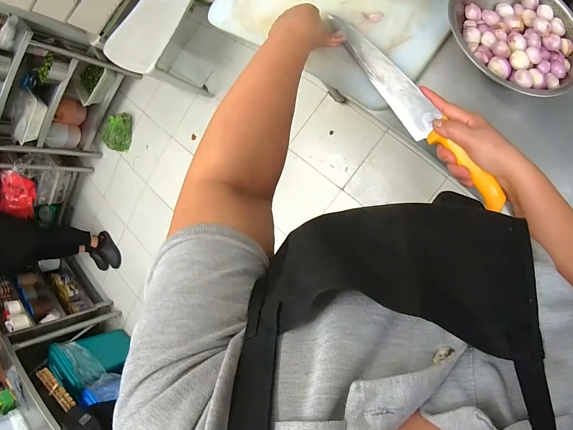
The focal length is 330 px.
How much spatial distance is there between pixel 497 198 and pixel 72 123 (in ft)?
6.545

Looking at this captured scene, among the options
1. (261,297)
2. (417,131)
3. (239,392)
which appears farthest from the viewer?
(417,131)

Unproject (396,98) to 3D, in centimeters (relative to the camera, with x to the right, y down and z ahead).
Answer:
(14.4, -15.7, 39.9)

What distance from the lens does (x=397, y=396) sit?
125mm

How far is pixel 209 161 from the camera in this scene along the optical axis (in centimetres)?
30.2

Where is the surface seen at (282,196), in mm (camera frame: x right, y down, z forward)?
(-17, -80, 1423)

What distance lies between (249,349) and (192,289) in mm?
56

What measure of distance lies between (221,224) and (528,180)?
1.072 ft

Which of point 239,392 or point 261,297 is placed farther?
point 261,297

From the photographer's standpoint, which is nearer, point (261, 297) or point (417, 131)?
point (261, 297)

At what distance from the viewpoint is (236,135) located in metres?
0.306

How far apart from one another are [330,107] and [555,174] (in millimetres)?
1041

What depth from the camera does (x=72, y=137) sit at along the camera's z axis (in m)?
1.617

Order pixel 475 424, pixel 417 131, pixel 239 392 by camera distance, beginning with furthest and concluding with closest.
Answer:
pixel 417 131 > pixel 239 392 > pixel 475 424

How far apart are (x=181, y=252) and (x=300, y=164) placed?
3.841 feet

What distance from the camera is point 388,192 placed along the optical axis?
1.202 meters

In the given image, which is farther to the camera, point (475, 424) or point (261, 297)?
point (261, 297)

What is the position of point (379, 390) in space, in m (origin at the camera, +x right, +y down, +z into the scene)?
(0.041, 0.078, 0.127)

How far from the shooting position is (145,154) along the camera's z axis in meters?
1.719

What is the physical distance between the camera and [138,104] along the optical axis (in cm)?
171.2

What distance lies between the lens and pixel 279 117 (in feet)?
1.082

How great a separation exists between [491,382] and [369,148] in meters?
1.171

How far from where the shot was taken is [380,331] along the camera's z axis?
16.6cm
